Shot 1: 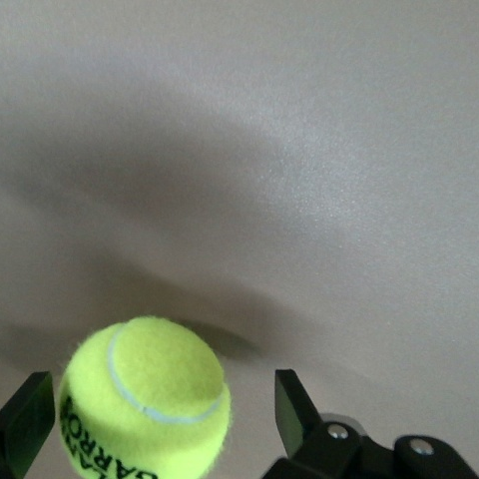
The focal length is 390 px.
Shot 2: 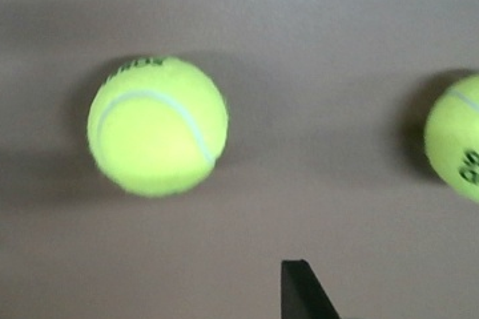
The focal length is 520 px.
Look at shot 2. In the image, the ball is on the left.
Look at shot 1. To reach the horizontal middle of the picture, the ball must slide right.
